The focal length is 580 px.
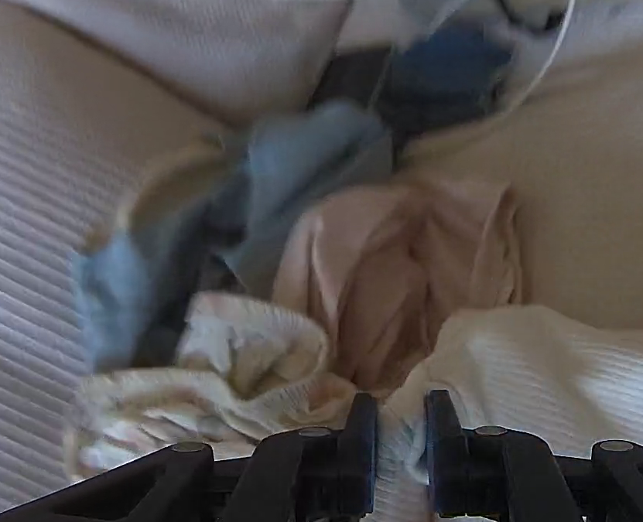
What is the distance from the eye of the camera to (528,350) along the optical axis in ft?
0.823

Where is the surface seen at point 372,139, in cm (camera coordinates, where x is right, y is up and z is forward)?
(3.4, 8.3, 38.8)

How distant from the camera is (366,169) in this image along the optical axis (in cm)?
36.9

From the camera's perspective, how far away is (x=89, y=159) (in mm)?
405

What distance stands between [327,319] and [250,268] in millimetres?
57

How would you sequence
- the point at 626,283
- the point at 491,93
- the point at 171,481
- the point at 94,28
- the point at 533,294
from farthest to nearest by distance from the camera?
the point at 94,28 > the point at 491,93 > the point at 533,294 > the point at 626,283 > the point at 171,481

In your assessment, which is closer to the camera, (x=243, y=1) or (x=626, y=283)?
(x=626, y=283)

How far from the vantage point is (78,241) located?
1.250 ft

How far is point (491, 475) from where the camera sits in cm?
9.2

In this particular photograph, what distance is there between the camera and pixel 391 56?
482mm

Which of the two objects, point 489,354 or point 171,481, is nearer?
point 171,481

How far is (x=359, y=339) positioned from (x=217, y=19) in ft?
1.174

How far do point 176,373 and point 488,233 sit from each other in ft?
0.615

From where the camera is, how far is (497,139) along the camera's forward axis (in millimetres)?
369

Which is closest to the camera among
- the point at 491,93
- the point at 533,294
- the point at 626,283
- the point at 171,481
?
the point at 171,481

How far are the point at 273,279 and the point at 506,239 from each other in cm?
12.8

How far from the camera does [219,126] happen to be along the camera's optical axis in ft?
1.601

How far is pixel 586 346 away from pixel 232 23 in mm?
430

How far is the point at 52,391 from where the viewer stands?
349 millimetres

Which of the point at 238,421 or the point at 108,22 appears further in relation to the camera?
the point at 108,22

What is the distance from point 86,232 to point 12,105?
0.126 m

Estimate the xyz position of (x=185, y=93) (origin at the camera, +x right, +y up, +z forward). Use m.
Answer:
(-0.125, 0.148, 0.495)

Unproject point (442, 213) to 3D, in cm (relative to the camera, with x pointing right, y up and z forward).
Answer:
(7.0, 2.8, 33.3)
